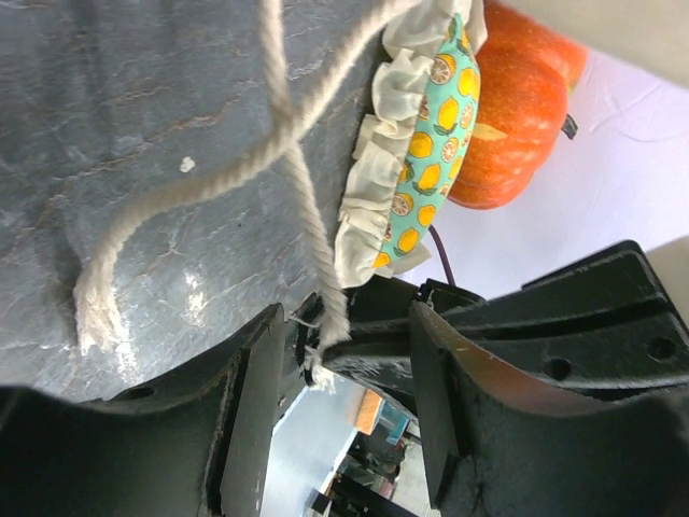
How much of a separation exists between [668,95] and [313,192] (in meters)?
0.470

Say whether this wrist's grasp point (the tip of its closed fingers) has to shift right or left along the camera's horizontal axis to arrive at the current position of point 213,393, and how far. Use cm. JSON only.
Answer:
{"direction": "left", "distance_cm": 2.2}

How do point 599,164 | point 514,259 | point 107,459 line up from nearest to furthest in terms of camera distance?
point 107,459 → point 599,164 → point 514,259

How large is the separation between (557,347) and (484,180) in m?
0.304

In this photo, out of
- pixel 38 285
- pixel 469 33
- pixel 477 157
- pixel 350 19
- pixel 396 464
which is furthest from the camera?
pixel 396 464

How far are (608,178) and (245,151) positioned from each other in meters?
0.528

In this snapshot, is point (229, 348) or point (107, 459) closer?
point (107, 459)

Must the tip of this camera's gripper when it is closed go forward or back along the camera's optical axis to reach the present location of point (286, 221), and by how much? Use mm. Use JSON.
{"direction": "forward", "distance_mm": 113}

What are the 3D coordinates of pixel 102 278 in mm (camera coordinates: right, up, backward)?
(-88, -7, -148)

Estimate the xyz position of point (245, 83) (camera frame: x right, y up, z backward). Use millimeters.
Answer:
(-45, 76, -181)

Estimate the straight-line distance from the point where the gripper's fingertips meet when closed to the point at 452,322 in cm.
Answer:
4.1

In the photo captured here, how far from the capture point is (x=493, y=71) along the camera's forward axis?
37.2 centimetres

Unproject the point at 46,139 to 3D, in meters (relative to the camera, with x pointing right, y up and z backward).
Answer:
(-0.083, 0.033, -0.114)

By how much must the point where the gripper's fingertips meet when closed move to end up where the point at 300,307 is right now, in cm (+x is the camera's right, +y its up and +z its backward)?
(-3.8, -1.9, -18.9)

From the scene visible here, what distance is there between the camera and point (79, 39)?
0.112 metres

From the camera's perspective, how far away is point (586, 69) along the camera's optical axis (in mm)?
510

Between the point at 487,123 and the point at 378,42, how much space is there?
0.145m

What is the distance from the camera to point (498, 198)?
460mm

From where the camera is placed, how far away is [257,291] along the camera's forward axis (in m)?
0.261

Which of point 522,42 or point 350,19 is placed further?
point 522,42

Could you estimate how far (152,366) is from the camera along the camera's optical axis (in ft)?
0.630

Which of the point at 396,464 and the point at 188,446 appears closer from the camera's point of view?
the point at 188,446

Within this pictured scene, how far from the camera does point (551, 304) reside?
0.157 meters

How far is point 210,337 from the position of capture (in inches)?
9.03

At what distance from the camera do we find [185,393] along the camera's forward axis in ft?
0.240

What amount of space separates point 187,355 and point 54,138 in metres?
0.130

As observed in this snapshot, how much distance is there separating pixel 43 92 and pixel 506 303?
6.34 inches
